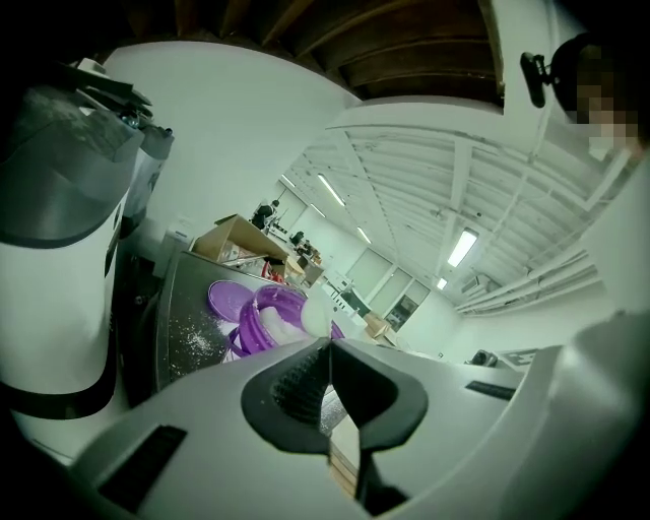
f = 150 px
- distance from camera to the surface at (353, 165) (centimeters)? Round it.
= 239
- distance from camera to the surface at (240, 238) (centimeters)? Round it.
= 91
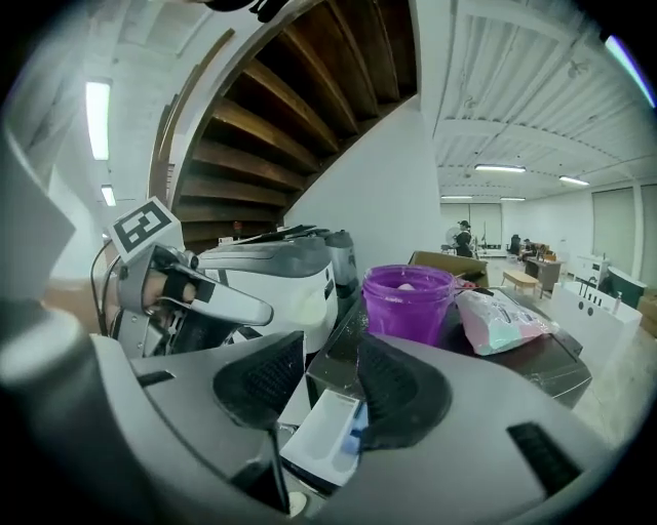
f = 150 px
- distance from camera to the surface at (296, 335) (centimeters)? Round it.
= 10
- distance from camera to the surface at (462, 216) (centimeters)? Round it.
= 417
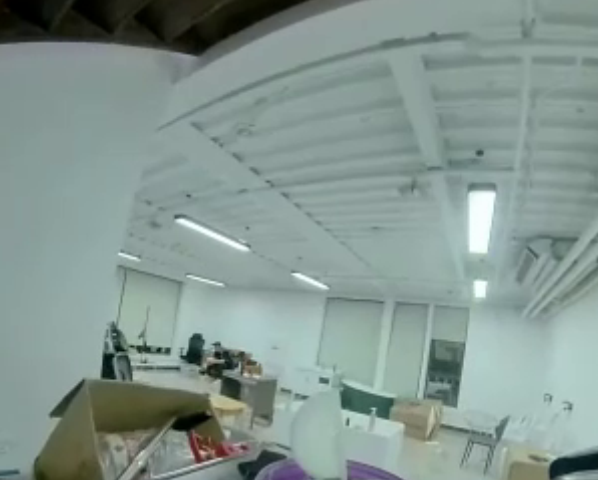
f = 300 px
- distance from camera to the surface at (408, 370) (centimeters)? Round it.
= 439
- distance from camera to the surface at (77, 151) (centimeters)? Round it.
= 118
